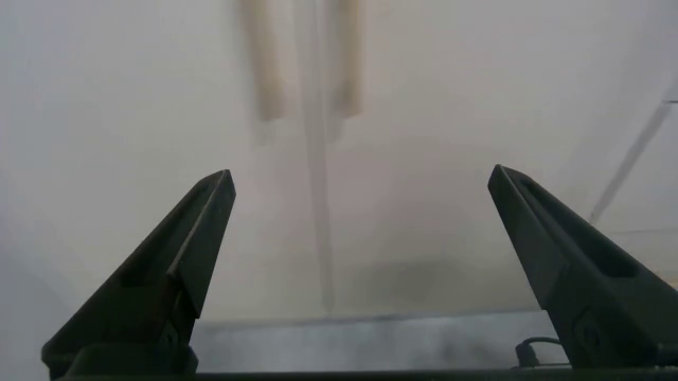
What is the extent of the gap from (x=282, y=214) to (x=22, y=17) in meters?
0.298

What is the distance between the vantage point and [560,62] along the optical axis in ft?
1.078

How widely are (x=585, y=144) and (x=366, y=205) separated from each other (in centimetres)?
27.1

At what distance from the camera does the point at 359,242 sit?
493 millimetres

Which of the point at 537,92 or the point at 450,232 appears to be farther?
the point at 450,232

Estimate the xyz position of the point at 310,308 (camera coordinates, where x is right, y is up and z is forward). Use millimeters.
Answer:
(-50, -205, 616)

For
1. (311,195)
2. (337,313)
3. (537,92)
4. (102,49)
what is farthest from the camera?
(337,313)

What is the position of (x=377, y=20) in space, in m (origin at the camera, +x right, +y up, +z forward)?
(0.033, 0.148, 0.290)

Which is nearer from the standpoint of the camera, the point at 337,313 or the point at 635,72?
the point at 635,72

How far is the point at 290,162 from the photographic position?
38.4 cm

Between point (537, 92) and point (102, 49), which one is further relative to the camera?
point (537, 92)

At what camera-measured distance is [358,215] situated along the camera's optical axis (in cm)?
45.2

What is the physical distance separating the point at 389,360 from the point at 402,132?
0.549 metres

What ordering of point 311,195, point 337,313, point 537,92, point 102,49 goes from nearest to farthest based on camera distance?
point 102,49, point 537,92, point 311,195, point 337,313

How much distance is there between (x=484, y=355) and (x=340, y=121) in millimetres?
636

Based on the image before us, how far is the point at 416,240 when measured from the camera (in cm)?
50.0

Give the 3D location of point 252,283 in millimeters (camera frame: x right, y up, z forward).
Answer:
(-137, -140, 544)

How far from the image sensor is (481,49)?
1.028 feet

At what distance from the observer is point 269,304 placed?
59.2 centimetres

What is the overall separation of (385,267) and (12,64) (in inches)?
19.27

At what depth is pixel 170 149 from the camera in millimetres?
359

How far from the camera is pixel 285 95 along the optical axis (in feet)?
1.081
